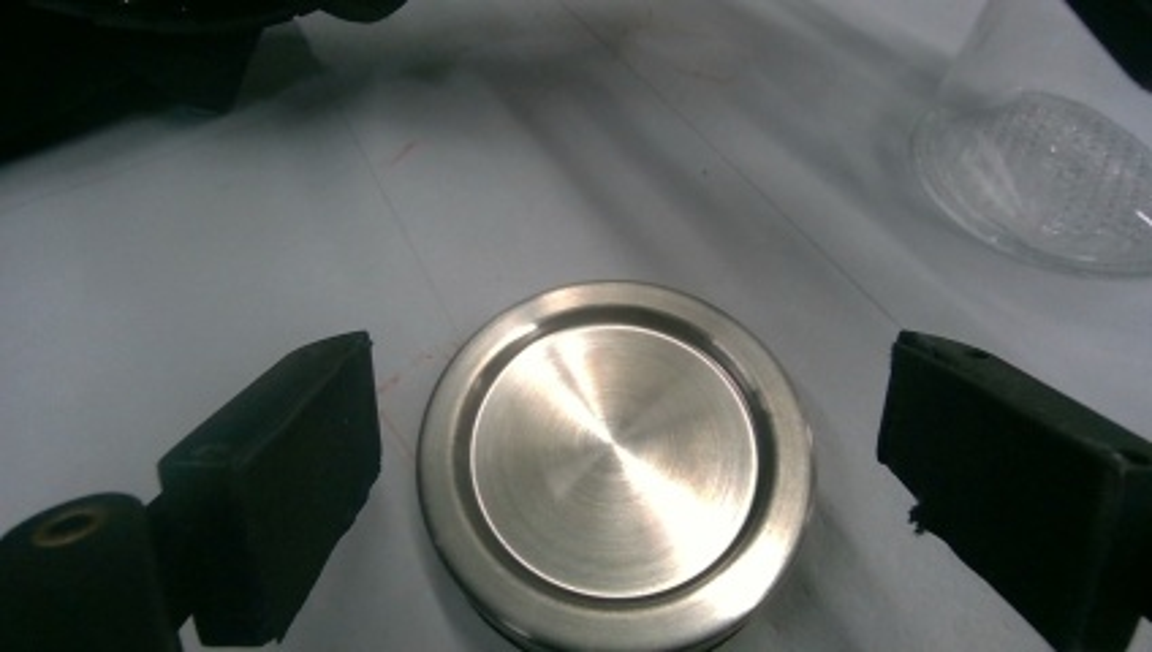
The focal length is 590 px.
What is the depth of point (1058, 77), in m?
0.182
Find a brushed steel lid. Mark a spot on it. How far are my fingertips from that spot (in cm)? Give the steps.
Where the fingertips would meet: pixel (621, 359), depth ≈ 11.2 cm
Brushed steel lid: pixel (618, 441), depth ≈ 10.8 cm
Ahead = object depth - fingertip depth = 10.8 - 11.2 = -0.4 cm
Right of the fingertips ≈ -0.1 cm
Down from the fingertips ≈ 1.5 cm
Straight-line distance = sqrt(ahead^2 + right^2 + down^2) = sqrt((-0.4)^2 + (-0.1)^2 + 1.5^2) = 1.6 cm
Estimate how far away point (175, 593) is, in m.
0.060
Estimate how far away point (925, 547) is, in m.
0.112
